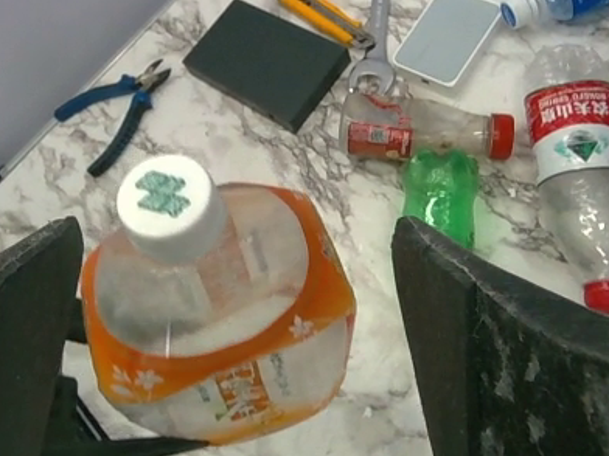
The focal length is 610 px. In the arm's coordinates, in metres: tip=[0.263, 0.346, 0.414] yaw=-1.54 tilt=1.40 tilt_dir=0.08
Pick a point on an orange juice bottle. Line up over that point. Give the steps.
Orange juice bottle: pixel (219, 304)
Spot straight below the gripper: (309, 313)
Offset right in the picture ≈ -0.024 m
Offset up in the picture ≈ -0.001 m
Picture right, in the arm's axes = (cos(yaw), sin(yaw)) = (cos(-1.54), sin(-1.54)) = (0.031, -1.000)
Picture up, in the arm's axes = (-sin(yaw), cos(yaw)) = (1.000, 0.031)
Move = offset right · picture right + offset up · picture up = -0.024 · (0.031, -1.000) + (-0.001) · (1.000, 0.031) = (-0.002, 0.024) m
Goal = tip + move = (0.263, 0.346) + (-0.002, 0.024) = (0.261, 0.370) m
Distance to move = √((-0.002)² + 0.024²) = 0.024 m
Lined up before the move (within 0.02 m)? 0.024 ≥ 0.02, so no
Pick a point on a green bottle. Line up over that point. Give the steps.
Green bottle: pixel (437, 180)
Spot straight below the gripper: (309, 313)
Offset right in the picture ≈ 0.052 m
Offset up in the picture ≈ 0.166 m
Picture right, in the arm's axes = (cos(yaw), sin(yaw)) = (cos(-1.54), sin(-1.54)) = (0.031, -1.000)
Picture up, in the arm's axes = (-sin(yaw), cos(yaw)) = (1.000, 0.031)
Move = offset right · picture right + offset up · picture up = 0.052 · (0.031, -1.000) + 0.166 · (1.000, 0.031) = (0.168, -0.047) m
Goal = tip + move = (0.263, 0.346) + (0.168, -0.047) = (0.431, 0.299) m
Distance to move = √(0.168² + (-0.047)²) = 0.174 m
Lined up before the move (within 0.02 m)? 0.174 ≥ 0.02, so no
